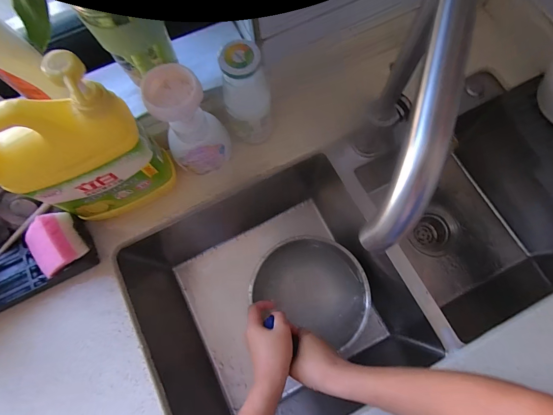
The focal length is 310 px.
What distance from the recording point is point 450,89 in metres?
0.17

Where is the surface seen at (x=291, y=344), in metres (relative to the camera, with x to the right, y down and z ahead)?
(0.021, 0.187, 0.427)

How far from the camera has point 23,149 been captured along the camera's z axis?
30.3 centimetres

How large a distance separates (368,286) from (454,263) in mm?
209

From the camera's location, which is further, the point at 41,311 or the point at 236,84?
the point at 41,311

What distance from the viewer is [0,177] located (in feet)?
1.02

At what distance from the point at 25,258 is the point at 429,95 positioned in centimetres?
54.1

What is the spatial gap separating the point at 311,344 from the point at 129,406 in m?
0.25

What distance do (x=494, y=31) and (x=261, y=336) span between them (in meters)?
0.66

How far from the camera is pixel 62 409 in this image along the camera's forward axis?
1.367 ft

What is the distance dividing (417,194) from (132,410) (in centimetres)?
44.8

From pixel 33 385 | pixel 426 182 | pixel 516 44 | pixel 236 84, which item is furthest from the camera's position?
pixel 516 44

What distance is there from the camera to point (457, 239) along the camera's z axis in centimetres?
65.6

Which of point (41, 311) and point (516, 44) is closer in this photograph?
point (41, 311)

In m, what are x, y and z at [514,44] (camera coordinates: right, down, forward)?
(0.423, -0.287, 0.546)

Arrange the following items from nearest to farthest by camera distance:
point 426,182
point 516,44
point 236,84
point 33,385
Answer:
point 426,182
point 236,84
point 33,385
point 516,44

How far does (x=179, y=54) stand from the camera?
454mm

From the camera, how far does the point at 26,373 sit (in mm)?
434

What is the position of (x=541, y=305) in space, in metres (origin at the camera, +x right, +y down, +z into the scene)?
(0.377, 0.139, 0.438)

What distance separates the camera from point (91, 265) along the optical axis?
0.46 meters

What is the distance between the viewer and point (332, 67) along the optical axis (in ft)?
1.61

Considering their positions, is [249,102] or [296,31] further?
[296,31]

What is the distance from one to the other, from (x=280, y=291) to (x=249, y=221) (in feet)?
0.67
